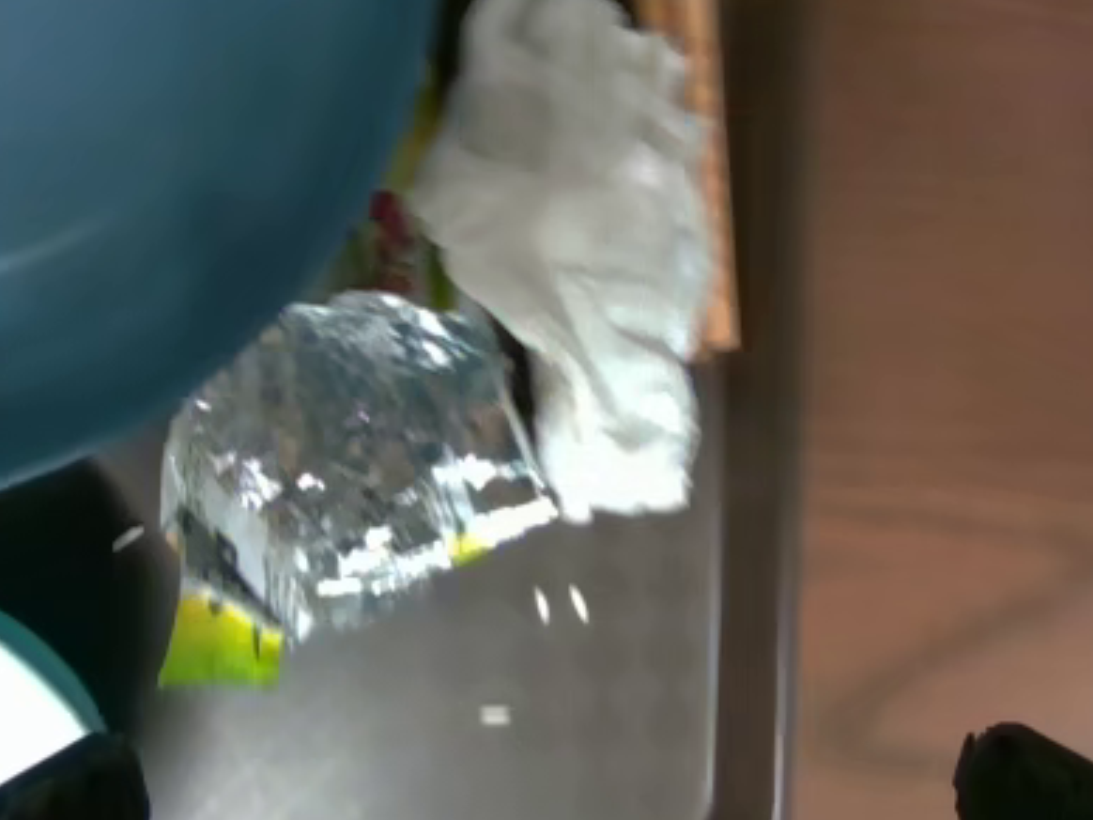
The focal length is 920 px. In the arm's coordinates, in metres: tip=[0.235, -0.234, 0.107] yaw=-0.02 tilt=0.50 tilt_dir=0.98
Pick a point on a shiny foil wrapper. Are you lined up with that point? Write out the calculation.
Shiny foil wrapper: at (353, 477)
Spot straight below the gripper: (405, 586)
Gap right in the image ≈ -0.013 m
Gap up in the image ≈ 0.026 m
Image right, in the arm's axes = (cos(yaw), sin(yaw)) = (cos(-0.02), sin(-0.02)) = (1.000, -0.020)
Image up, in the arm's axes = (-sin(yaw), cos(yaw)) = (0.020, 1.000)
Move = gap right · image right + gap up · image up = -0.013 · (1.000, -0.020) + 0.026 · (0.020, 1.000) = (-0.012, 0.026) m
New position = tip + move = (0.235, -0.234) + (-0.012, 0.026) = (0.223, -0.208) m
Distance to move = √((-0.012)² + 0.026²) = 0.029 m
Lined up (within 0.02 m)? 0.029 ≥ 0.02, so no
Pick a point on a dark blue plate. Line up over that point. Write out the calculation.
Dark blue plate: at (21, 156)
Spot straight below the gripper: (405, 586)
Gap right in the image ≈ -0.077 m
Gap up in the image ≈ 0.088 m
Image right, in the arm's axes = (cos(yaw), sin(yaw)) = (cos(-0.02), sin(-0.02)) = (1.000, -0.020)
Image up, in the arm's axes = (-sin(yaw), cos(yaw)) = (0.020, 1.000)
Move = gap right · image right + gap up · image up = -0.077 · (1.000, -0.020) + 0.088 · (0.020, 1.000) = (-0.075, 0.090) m
New position = tip + move = (0.235, -0.234) + (-0.075, 0.090) = (0.160, -0.144) m
Distance to move = √((-0.075)² + 0.090²) = 0.117 m
Lined up to begin with (within 0.02 m)? 0.117 ≥ 0.02, so no
